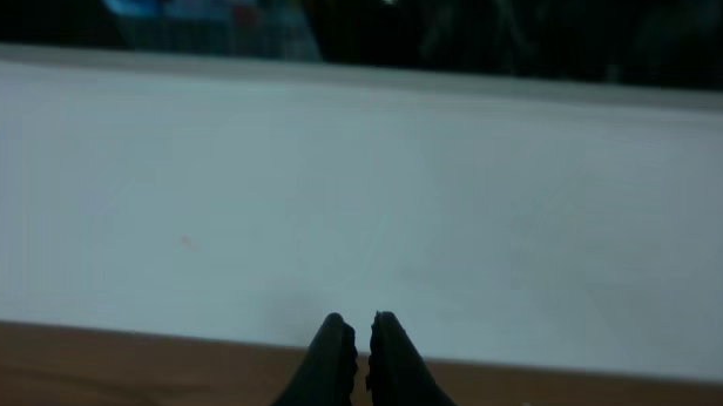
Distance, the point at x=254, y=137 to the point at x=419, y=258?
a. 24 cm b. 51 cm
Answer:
a.
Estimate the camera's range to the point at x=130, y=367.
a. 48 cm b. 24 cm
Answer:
a.
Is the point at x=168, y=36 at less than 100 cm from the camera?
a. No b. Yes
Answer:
b.
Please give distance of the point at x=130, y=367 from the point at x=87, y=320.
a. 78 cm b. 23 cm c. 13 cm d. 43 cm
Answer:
c.
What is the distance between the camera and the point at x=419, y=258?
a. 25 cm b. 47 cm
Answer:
b.
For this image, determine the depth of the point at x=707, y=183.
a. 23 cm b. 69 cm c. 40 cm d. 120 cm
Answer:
c.
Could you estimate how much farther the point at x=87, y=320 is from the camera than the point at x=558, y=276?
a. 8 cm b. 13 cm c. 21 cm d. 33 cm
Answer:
a.
